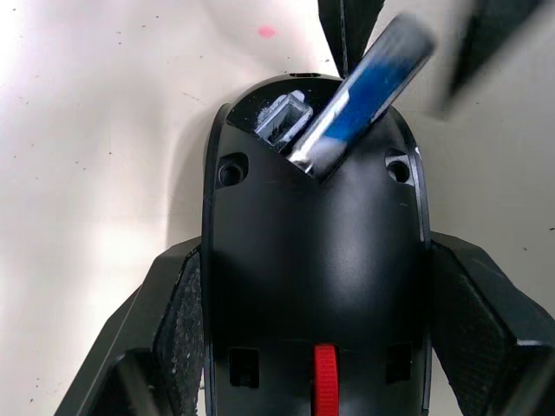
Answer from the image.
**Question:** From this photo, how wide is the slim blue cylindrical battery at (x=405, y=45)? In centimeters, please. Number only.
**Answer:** 1.3

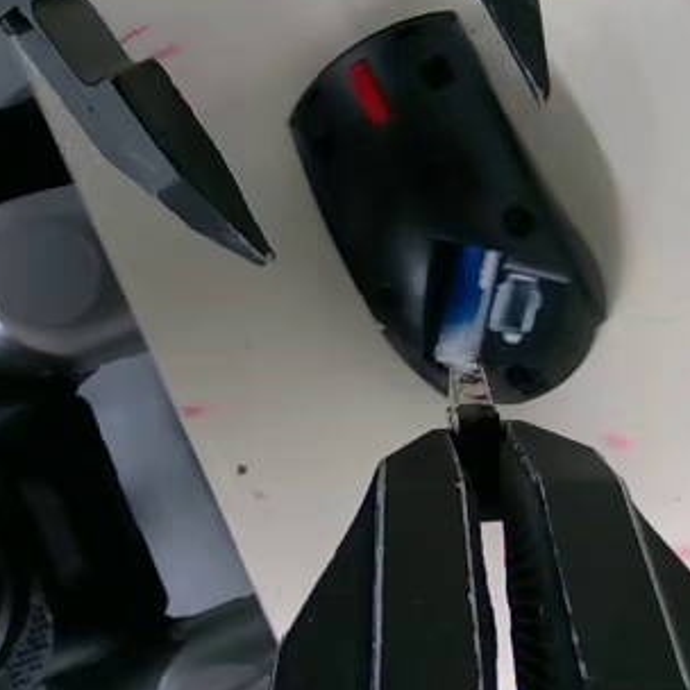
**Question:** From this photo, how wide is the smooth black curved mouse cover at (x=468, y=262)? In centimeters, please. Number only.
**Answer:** 5.4

